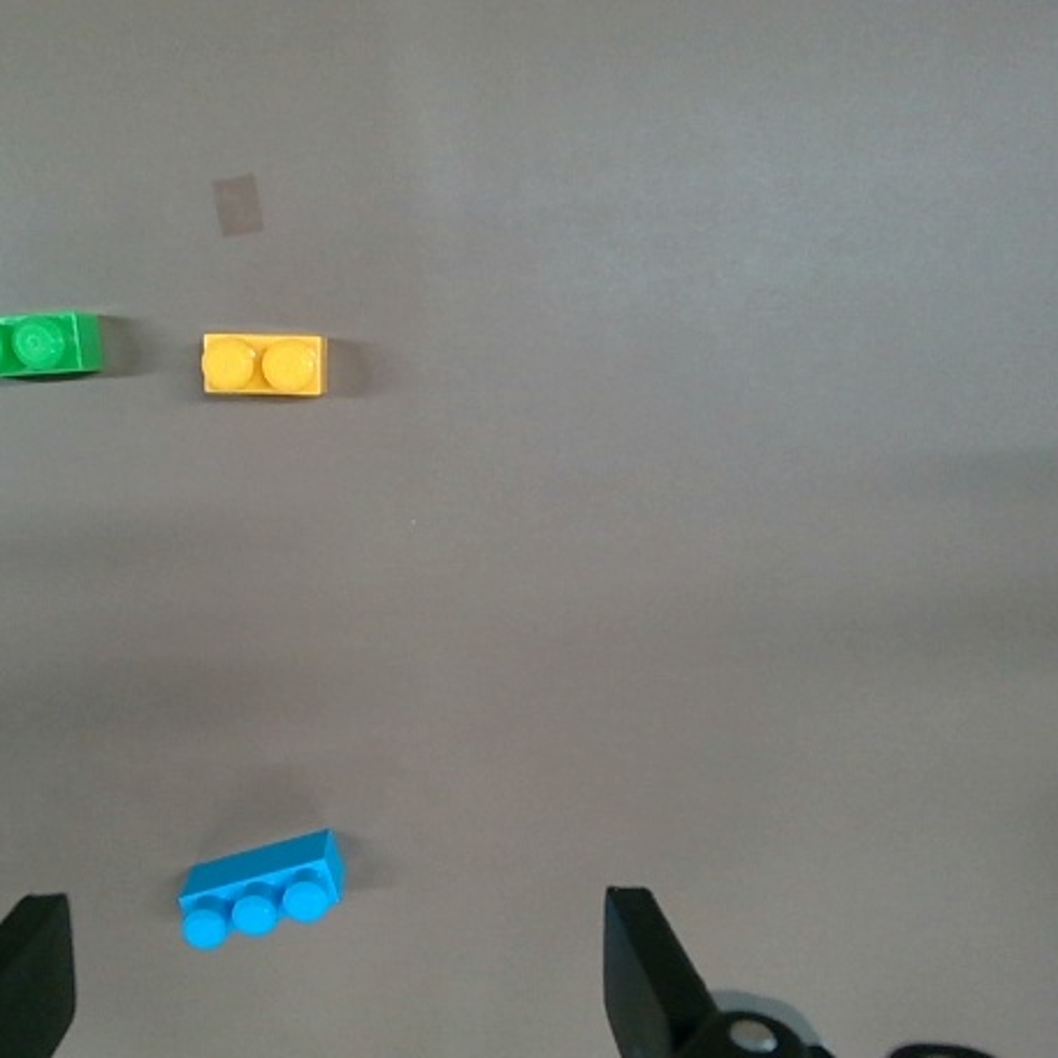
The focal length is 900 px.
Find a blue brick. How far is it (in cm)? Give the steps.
Location: (258, 889)
Endpoints: (182, 912), (343, 868)
Size in the image = √((343 - 182)² + (912 - 868)²) = 167 px
True size ≈ 10.1 cm
Depth = focal length × true size / size in the image = 900 × 10.1 / 167 = 54.4 cm
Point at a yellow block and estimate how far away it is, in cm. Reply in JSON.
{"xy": [265, 365], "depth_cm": 46.9}
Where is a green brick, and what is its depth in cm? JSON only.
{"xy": [29, 346], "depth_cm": 45.7}
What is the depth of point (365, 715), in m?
0.56
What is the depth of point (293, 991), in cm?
60.6
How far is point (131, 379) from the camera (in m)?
0.52
